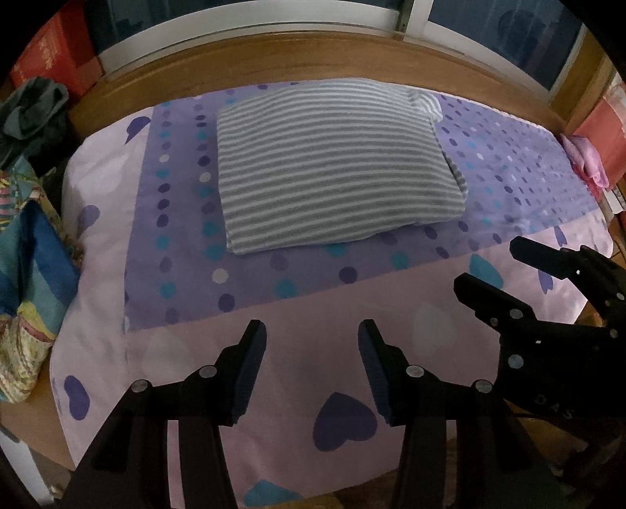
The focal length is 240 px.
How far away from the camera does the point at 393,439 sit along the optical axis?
12.8 centimetres

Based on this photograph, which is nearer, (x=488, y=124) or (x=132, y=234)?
(x=132, y=234)

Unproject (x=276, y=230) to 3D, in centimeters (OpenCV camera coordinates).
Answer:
(-2.7, -2.2, 17.3)

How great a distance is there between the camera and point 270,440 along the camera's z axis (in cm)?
12.8

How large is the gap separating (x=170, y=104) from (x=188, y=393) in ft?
1.091

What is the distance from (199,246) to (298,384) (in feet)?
0.417

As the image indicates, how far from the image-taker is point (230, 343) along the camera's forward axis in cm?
15.0

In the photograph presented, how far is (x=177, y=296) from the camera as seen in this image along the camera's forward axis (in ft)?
0.520

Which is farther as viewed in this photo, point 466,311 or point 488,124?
point 488,124

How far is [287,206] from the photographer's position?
0.565 ft

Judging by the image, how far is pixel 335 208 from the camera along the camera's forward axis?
17.4 centimetres

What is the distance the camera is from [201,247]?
0.175m

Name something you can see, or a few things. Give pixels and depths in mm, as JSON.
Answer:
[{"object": "grey-and-white striped garment", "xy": [333, 165], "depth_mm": 171}, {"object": "bedsheet", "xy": [509, 172], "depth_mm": 250}]

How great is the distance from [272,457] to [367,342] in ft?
0.376

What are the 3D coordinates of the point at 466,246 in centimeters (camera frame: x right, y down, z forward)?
(14.4, -1.3, 19.1)

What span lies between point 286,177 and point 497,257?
0.215m

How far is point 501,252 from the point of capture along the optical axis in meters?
0.192

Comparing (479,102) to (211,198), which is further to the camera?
(479,102)
